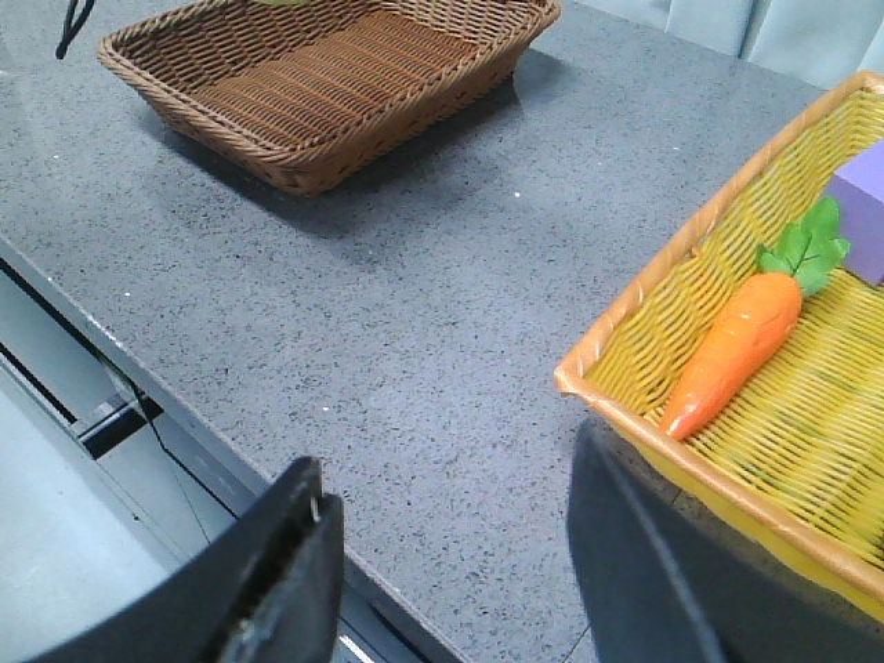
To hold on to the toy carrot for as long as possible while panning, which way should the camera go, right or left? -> right
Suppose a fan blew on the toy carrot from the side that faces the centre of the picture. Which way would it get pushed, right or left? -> right
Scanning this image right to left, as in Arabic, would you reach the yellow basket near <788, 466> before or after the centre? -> before
